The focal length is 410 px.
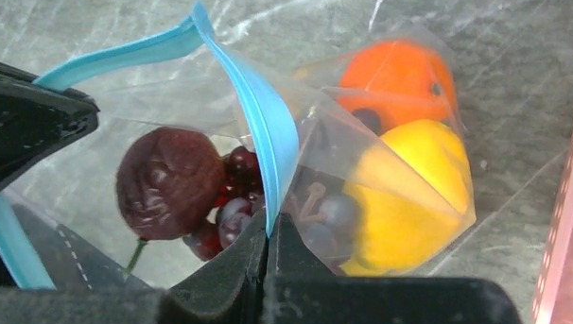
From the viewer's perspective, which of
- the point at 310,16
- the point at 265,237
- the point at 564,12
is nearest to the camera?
the point at 265,237

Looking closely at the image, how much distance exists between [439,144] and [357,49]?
0.464 feet

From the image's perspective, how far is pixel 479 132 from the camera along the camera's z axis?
0.283 meters

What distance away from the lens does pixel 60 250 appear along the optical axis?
1.448 feet

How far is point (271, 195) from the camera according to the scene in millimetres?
116

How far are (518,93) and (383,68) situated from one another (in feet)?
0.354

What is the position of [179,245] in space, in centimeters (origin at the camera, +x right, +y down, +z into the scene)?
(-10.2, 7.9, 38.8)

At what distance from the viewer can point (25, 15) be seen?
503 mm

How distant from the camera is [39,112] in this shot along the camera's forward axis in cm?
15.5

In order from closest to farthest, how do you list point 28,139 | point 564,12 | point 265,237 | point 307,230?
point 265,237 → point 28,139 → point 307,230 → point 564,12

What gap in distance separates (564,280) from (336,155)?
179mm

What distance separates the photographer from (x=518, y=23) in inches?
10.90

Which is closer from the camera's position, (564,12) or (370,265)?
(370,265)

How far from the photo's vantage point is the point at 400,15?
12.23 inches

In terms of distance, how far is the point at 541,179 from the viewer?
266 mm

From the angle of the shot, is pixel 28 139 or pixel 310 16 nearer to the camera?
pixel 28 139

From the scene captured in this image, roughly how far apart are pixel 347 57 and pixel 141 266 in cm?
28.1

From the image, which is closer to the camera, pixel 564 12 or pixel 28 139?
pixel 28 139

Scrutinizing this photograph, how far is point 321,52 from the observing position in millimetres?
336

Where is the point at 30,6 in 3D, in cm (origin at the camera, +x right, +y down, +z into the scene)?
(-31.1, -19.0, 50.0)

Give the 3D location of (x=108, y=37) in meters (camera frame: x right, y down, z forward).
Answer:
(-0.191, -0.134, 0.441)

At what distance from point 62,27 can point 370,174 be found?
0.433 meters

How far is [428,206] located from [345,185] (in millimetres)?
42
